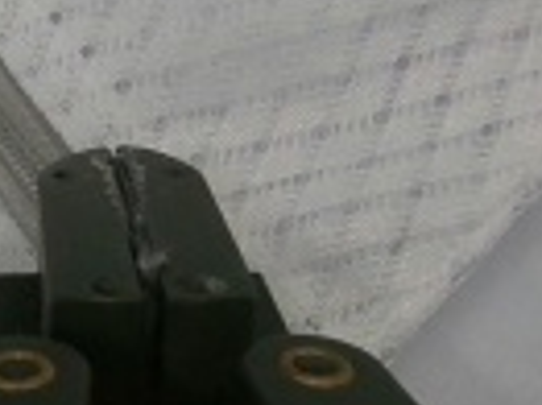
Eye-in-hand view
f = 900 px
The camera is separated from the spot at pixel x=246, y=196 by 10.3 cm.
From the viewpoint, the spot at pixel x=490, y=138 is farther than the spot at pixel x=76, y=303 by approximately 5.0 cm.
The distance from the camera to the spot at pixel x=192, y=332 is 7.6 cm.
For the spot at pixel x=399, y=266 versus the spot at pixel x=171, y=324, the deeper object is the spot at pixel x=399, y=266.
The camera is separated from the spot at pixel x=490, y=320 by 11.2 cm.
